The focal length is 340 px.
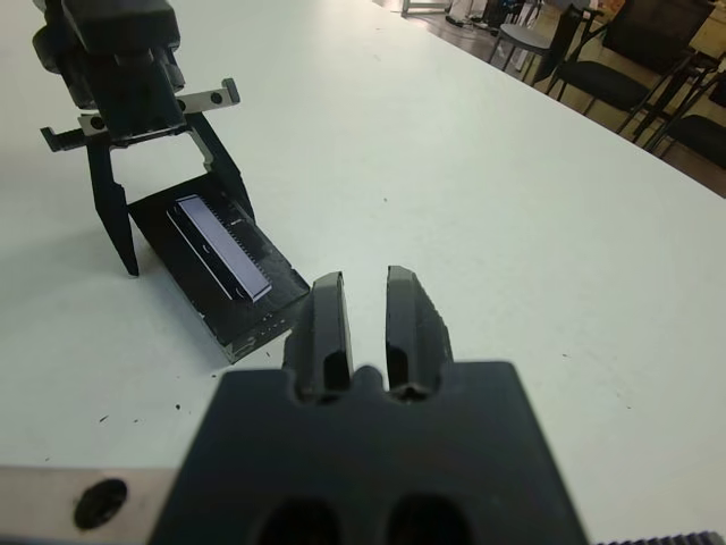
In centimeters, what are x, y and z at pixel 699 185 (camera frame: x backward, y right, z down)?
(-36.8, 36.4, -11.8)

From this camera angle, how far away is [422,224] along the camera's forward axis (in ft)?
0.861

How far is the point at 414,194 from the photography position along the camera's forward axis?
28.3cm

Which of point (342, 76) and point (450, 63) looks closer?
point (342, 76)

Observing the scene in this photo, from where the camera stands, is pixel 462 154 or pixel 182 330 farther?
pixel 462 154

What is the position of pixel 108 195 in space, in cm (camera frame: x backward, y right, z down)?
(-18.1, -14.5, -5.2)

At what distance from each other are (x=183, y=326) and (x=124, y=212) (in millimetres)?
73

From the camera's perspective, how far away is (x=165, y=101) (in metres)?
0.163

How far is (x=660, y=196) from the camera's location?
0.339 meters

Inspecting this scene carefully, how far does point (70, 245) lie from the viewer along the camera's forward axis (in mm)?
204

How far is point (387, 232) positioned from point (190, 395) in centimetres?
16.3

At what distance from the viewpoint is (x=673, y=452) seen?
0.179m

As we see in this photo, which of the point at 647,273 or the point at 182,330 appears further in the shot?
the point at 647,273

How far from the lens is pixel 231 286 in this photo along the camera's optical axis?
0.178 metres

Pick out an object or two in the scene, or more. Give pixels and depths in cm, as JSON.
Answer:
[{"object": "box", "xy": [244, 325], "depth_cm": 16.8}]

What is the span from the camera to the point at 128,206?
0.648ft

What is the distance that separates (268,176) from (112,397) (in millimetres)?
186

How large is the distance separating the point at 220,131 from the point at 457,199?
0.716 feet
